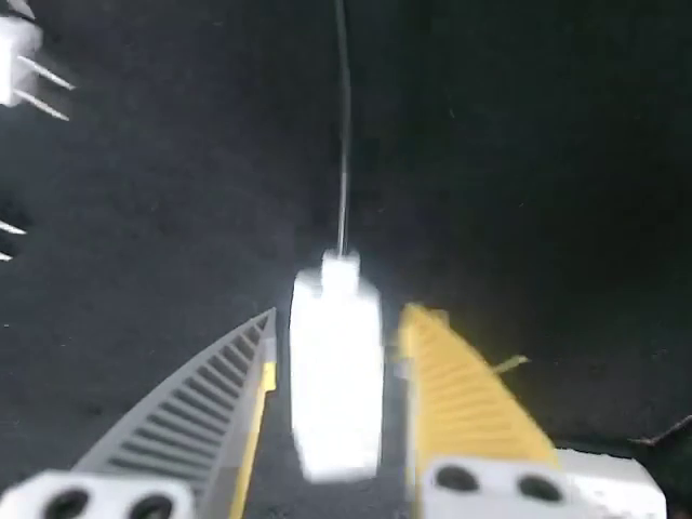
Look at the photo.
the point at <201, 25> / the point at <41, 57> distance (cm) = 5.2
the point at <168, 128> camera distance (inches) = 6.3
